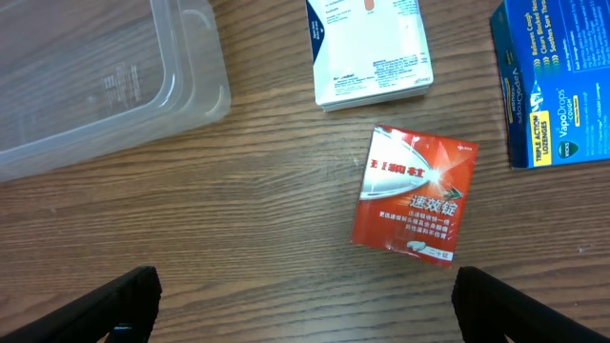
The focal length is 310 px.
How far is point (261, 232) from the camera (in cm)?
27.2
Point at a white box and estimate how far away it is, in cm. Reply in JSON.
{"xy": [370, 48], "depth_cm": 21.0}
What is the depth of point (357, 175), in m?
0.25
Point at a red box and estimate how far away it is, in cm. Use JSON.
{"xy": [415, 194], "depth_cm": 21.0}
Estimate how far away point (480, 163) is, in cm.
23.0
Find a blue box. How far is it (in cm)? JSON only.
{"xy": [559, 81], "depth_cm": 18.8}
